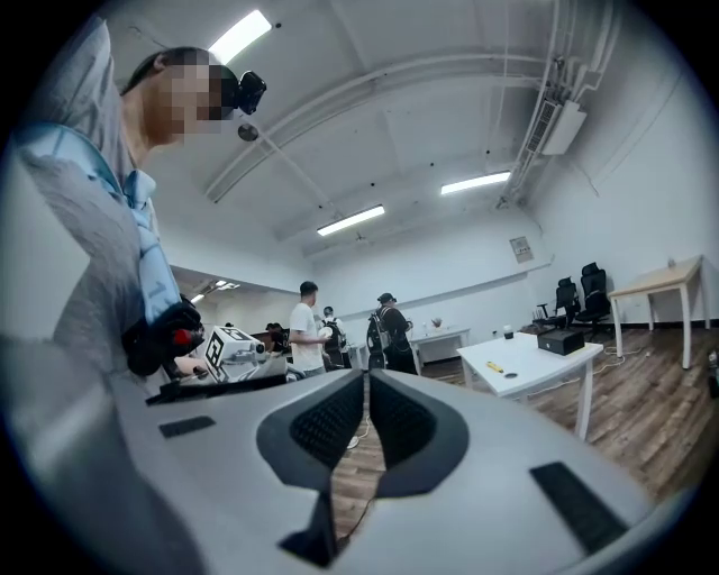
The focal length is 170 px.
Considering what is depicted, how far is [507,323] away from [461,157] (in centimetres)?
334.9

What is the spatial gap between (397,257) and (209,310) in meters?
7.83

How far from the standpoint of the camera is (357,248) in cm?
421.9

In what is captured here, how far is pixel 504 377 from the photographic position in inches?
22.45

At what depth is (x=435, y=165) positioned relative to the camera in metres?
2.39

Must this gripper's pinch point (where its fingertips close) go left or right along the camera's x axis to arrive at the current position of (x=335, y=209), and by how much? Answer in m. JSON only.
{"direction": "left", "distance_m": 0.479}

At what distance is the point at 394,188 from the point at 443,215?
1.23 meters

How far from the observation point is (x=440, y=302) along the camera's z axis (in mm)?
3475

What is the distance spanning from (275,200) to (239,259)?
121.8 cm

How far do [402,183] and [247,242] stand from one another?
299.9 centimetres

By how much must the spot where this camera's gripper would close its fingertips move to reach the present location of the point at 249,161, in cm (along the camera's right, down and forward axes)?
(-154.2, -174.5, 160.7)

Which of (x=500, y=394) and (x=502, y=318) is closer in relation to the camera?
(x=500, y=394)

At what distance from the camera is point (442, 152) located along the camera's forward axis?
7.004ft

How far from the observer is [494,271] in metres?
3.08

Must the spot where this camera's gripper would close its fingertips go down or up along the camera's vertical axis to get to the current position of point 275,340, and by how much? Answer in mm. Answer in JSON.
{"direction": "down", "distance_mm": 1311}

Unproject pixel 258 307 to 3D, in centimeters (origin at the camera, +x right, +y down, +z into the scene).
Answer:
(-353.9, 72.1, 510.9)

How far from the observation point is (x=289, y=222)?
323.6cm

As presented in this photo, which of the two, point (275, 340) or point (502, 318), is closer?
point (502, 318)

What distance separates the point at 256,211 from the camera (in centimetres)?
271.8

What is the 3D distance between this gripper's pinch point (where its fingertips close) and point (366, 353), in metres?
3.98

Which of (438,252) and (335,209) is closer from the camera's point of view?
(335,209)

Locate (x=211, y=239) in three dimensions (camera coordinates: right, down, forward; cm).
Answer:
(-234.1, -70.8, 202.0)

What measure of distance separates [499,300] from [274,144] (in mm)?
4625

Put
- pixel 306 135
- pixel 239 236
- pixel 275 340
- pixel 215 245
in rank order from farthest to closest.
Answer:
pixel 275 340 → pixel 239 236 → pixel 215 245 → pixel 306 135

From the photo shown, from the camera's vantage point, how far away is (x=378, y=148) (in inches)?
81.37

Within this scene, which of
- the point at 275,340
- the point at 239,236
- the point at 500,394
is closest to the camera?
the point at 500,394

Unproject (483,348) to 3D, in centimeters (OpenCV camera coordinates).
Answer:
(92.6, 49.0, 110.5)
